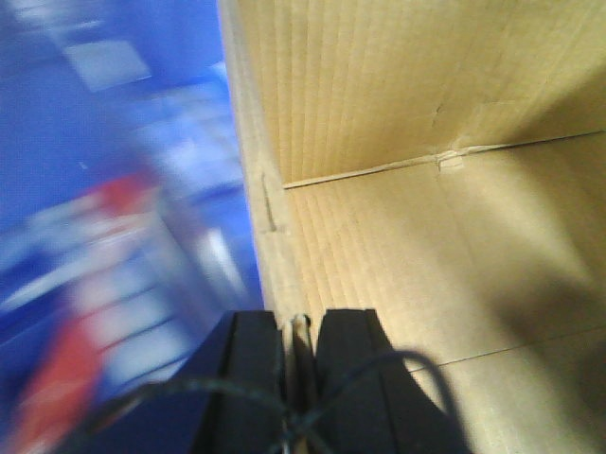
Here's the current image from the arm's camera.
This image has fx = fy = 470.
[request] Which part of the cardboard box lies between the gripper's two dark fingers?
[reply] The edge of one of its walls is between the fingers.
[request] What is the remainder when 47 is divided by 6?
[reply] The remainder is 5
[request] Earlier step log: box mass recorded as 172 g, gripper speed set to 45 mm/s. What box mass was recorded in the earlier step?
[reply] 172 g
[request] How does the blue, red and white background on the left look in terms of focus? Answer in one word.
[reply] Blurry
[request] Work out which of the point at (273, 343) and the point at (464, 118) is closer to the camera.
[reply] The point at (273, 343) is nearer.
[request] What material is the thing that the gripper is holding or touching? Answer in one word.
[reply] Cardboard
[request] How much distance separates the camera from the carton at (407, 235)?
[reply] Roughly 32.4 cm.
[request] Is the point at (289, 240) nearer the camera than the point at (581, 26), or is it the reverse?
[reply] The closer one is the point at (289, 240).
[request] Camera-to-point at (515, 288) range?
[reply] The point at (515, 288) sits about 31.1 cm away.
